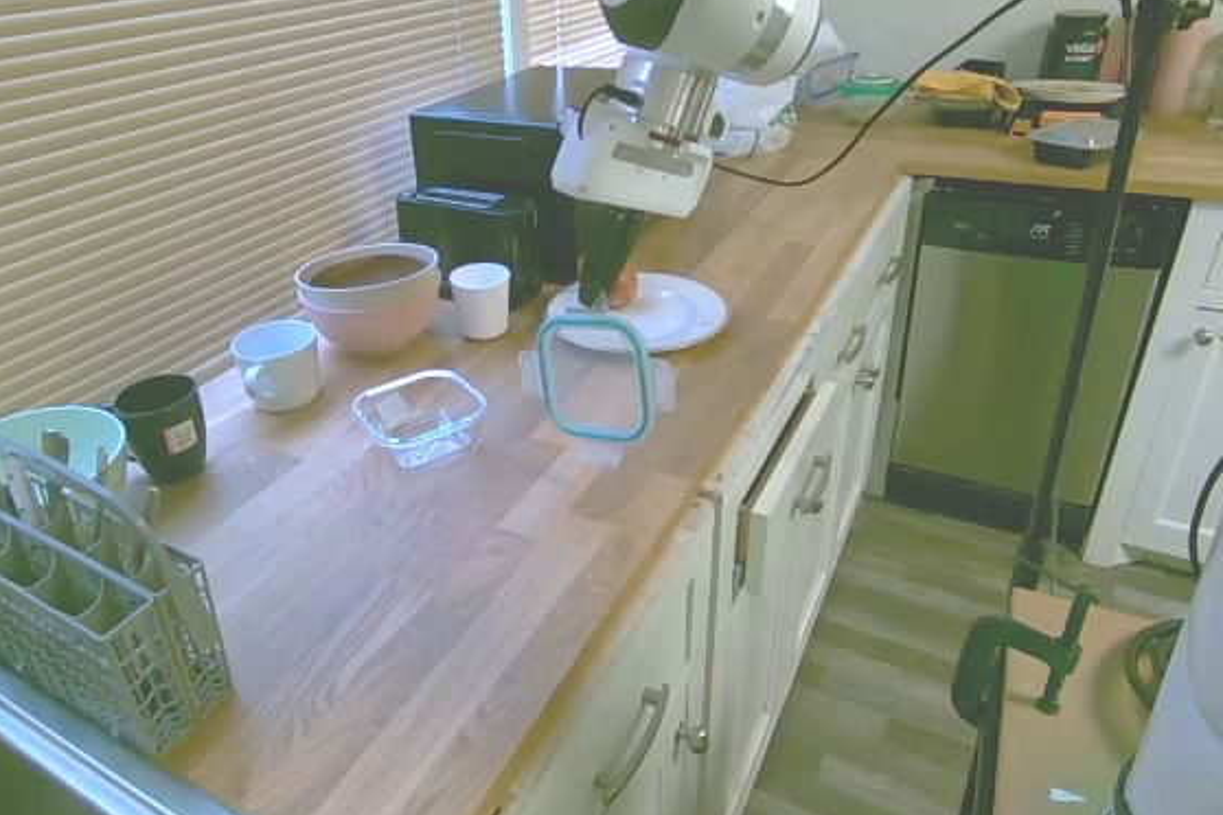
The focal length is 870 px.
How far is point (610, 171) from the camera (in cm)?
73.6
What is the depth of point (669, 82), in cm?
73.1
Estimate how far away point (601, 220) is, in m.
0.795
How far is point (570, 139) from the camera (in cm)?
72.1
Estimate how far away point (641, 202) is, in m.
0.788
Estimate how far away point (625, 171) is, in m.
0.752
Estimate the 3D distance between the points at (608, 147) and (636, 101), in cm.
5.6
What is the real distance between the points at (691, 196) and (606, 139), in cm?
16.8
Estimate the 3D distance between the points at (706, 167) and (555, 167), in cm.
18.8
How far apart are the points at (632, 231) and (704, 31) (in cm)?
22.2
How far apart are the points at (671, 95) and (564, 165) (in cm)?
11.1
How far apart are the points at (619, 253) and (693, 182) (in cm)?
10.9
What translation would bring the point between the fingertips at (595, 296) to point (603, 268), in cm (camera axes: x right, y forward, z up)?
0.6, -2.4, 2.5
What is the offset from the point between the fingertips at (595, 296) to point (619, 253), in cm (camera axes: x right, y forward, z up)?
2.1, -2.0, 4.0
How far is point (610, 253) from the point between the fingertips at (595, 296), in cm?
5.1
